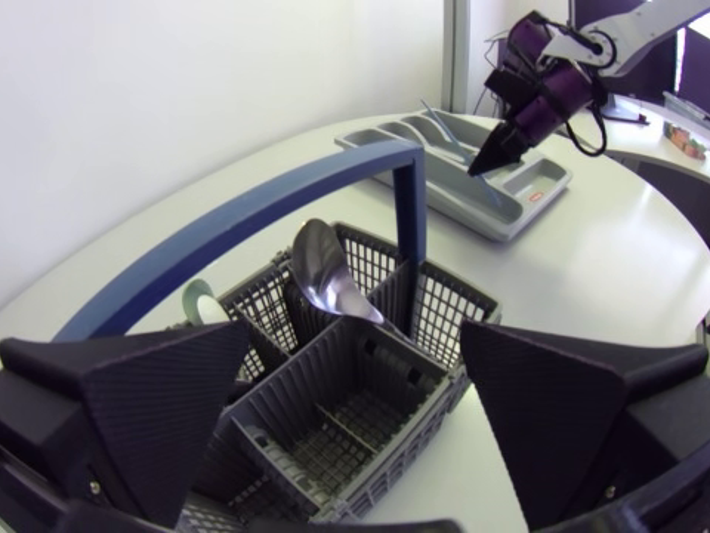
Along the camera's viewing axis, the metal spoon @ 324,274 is 18 cm out.
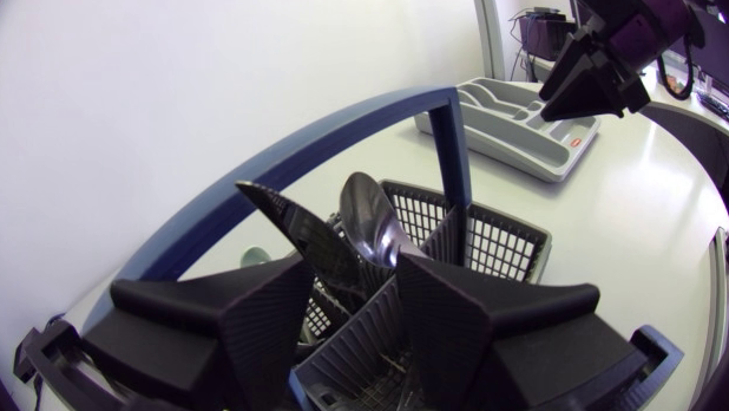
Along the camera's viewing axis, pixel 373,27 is 67 cm out.
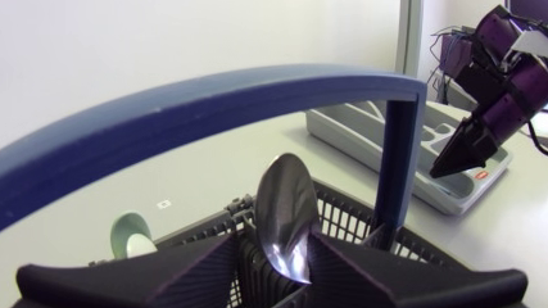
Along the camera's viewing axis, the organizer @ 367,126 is 52 cm out.
